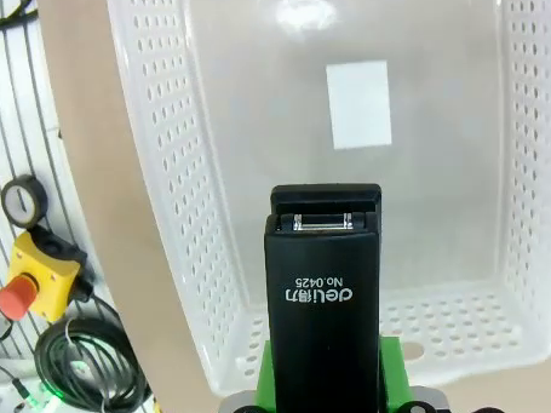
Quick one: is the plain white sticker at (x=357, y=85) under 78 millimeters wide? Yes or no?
yes

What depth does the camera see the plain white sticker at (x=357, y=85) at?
Looks like 247 millimeters.

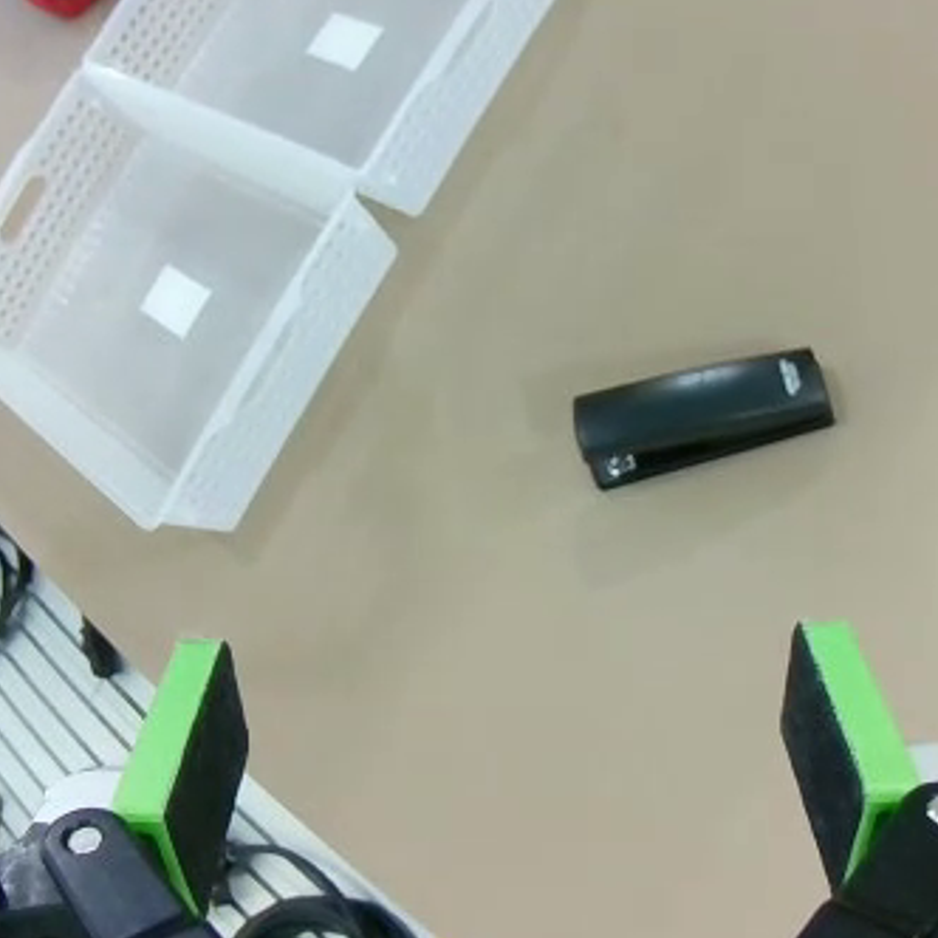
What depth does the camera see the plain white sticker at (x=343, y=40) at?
Looks like 667 millimeters.

